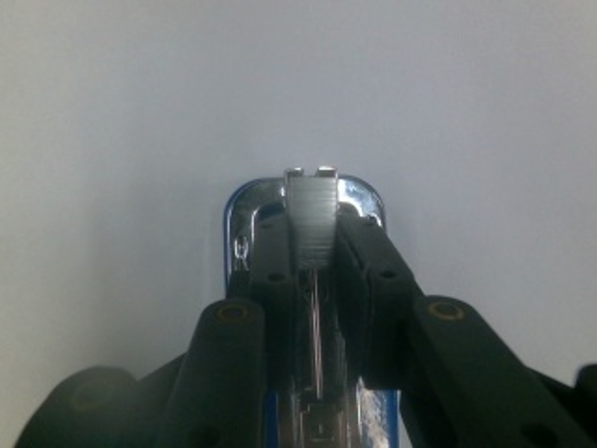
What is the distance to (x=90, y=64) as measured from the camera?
159 millimetres

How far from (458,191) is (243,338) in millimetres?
118

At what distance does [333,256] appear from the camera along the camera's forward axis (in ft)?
0.323

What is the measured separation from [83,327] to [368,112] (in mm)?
133

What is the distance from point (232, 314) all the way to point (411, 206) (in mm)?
101

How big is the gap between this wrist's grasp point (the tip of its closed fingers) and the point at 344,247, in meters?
0.024

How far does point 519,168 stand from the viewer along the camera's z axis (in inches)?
6.15

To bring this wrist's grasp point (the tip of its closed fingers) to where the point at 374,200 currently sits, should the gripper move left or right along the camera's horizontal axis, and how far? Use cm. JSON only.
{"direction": "right", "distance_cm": 2.0}

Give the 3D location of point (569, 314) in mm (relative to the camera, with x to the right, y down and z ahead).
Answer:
(96, 32, 147)

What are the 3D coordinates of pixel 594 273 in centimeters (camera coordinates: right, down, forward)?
(10.6, 1.8, 15.0)

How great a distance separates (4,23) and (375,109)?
15.7cm

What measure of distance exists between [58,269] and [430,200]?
140mm

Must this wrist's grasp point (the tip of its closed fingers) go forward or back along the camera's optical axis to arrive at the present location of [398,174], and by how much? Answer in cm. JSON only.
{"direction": "forward", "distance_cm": 4.2}

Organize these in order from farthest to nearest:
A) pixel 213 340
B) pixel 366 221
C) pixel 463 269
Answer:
pixel 463 269, pixel 366 221, pixel 213 340

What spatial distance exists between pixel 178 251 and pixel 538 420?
123mm

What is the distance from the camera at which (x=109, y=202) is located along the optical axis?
15.0cm

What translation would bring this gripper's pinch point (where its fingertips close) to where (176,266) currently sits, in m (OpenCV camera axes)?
(-0.048, 0.009, 0.034)

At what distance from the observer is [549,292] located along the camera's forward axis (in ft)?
0.487

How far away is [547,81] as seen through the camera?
0.163 meters

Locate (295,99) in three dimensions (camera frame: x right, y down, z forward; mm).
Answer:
(-1, -49, 159)

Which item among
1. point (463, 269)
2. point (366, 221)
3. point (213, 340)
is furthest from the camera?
point (463, 269)

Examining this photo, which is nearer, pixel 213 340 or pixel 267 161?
pixel 213 340

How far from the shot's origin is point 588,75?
0.164 metres

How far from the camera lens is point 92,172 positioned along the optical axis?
152 mm

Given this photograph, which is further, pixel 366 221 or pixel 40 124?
pixel 40 124

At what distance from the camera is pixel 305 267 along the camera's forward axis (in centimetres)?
9.8
